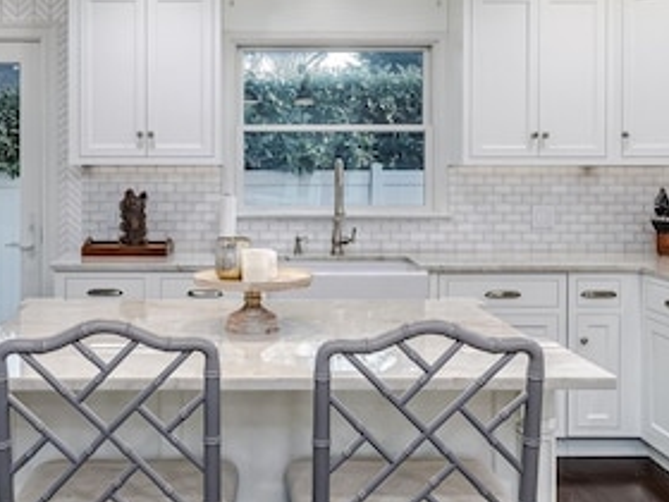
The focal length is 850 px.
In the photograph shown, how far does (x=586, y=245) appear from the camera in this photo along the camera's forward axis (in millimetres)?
4959

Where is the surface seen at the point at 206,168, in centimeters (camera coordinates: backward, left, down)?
(-482, 74, -48)

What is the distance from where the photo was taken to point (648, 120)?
4.53m

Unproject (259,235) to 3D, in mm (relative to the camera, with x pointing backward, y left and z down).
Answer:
(-4946, 449, -96)

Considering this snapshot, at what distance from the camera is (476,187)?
4.96m

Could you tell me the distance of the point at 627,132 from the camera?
15.0ft

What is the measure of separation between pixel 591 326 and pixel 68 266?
2.62m

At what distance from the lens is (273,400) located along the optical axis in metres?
2.26

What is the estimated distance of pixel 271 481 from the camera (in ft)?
7.54

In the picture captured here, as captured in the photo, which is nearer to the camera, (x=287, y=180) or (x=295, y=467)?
(x=295, y=467)

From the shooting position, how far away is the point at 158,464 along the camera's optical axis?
6.97 feet

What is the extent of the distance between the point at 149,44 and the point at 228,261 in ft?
7.77

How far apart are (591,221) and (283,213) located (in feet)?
5.72

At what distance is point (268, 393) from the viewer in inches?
88.5

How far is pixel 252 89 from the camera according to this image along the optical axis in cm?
497

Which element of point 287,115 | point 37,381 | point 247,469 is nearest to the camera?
point 37,381

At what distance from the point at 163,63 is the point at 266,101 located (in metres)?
0.79

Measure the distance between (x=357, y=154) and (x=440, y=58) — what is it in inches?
29.1

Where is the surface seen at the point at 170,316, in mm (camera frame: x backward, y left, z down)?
(-2705, 529, 208)

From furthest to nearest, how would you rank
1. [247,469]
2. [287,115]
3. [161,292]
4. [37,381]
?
[287,115]
[161,292]
[247,469]
[37,381]

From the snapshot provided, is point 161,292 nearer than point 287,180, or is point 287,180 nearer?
point 161,292

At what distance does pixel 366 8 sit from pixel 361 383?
334 cm

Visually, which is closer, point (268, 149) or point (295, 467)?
point (295, 467)
